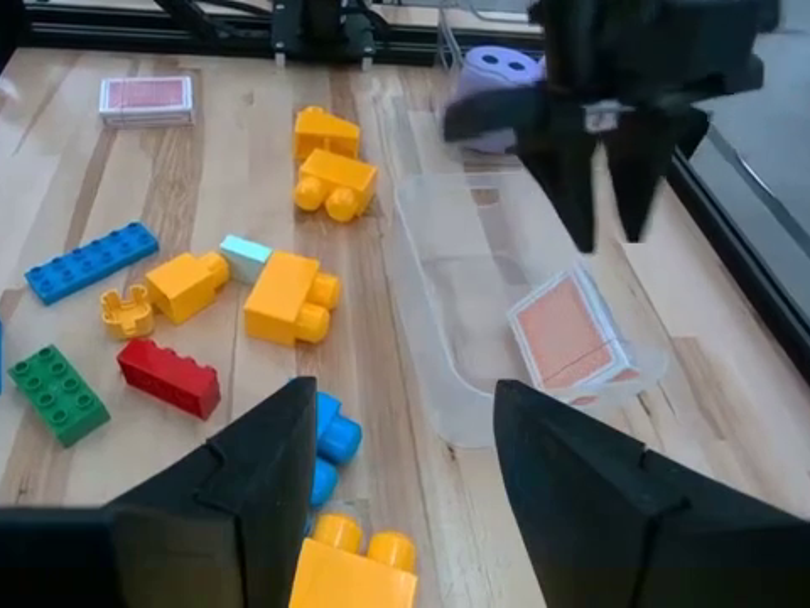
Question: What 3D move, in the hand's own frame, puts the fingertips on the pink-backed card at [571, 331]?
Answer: right by 14.0 cm, then down by 9.6 cm, then forward by 25.9 cm

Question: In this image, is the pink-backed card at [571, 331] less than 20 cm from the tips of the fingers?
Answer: no

